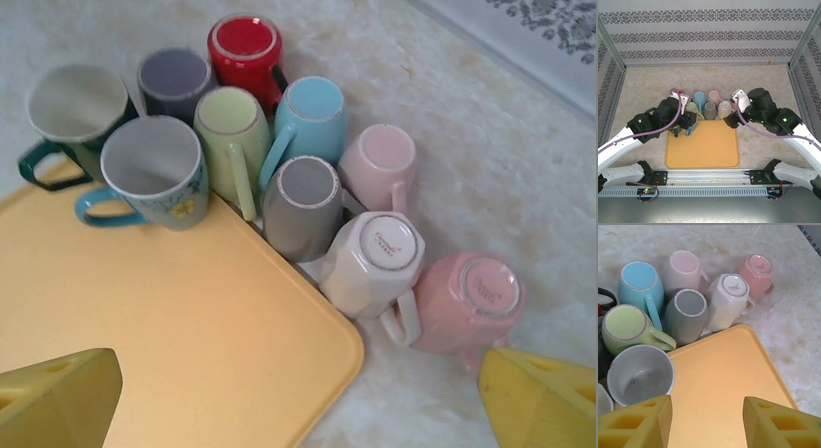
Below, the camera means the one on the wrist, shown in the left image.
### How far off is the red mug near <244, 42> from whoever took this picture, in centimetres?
About 39.2cm

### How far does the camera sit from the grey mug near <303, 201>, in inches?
About 11.9in

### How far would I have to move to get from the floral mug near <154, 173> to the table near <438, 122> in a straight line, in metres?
About 0.354m

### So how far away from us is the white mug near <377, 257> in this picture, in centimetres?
About 27.9cm

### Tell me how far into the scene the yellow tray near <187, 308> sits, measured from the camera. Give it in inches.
About 14.1in

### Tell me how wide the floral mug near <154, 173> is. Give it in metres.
About 0.085m

